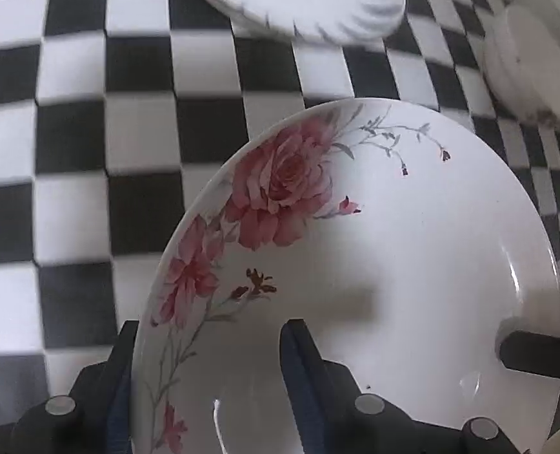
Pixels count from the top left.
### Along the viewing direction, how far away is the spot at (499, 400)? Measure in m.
0.168 m

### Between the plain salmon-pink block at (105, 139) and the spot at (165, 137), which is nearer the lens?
plain salmon-pink block not found

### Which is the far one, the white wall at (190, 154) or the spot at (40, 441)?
not in the image

